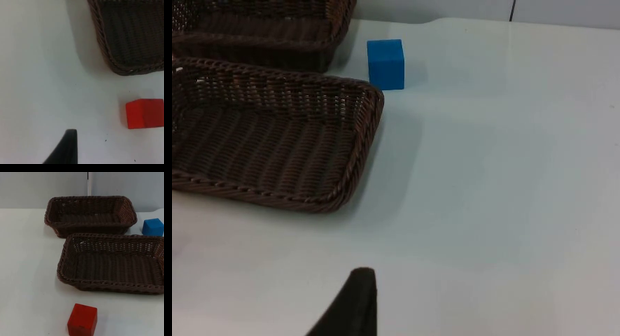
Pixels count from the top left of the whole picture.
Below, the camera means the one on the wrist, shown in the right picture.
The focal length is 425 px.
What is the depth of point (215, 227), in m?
0.457
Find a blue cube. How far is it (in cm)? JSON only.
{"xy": [385, 63], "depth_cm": 57.1}
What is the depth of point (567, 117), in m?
0.567
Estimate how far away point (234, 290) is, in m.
0.411
